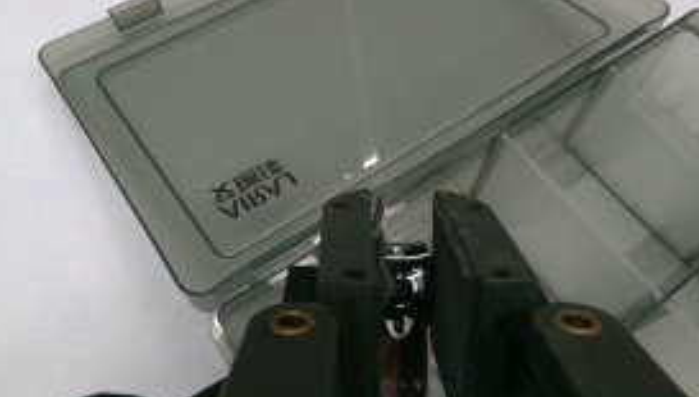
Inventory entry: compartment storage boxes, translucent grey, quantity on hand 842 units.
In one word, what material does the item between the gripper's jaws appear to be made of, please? Metal
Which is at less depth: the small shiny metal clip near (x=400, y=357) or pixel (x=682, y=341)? the small shiny metal clip near (x=400, y=357)
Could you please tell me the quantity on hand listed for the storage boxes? The quantity on hand is 842 units.
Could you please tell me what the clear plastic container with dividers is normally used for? Storing and sorting small items
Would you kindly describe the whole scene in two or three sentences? Two black gripper jaws reach in from the bottom of the view, with a small shiny object between them. Behind them is an open, translucent grey plastic box with divided compartments and printed lettering on its lid. The box rests on a plain, pale surface.
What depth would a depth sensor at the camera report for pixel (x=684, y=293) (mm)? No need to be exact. That's 184 millimetres.
